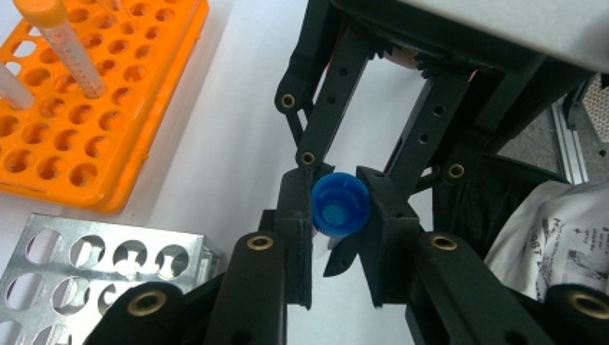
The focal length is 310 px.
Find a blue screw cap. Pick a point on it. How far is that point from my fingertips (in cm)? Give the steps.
Where the fingertips would meet: pixel (331, 193), depth ≈ 11.4 cm
Blue screw cap: pixel (341, 206), depth ≈ 9.5 cm
Forward = object depth − fingertip depth = 9.5 − 11.4 = -1.9 cm
Right of the fingertips ≈ 0.1 cm
Down from the fingertips ≈ 0.3 cm
Distance = √(forward² + right² + down²) = √((-1.9)² + 0.1² + 0.3²) = 1.9 cm
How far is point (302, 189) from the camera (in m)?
0.093
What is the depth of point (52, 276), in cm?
16.7
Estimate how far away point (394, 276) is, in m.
0.079
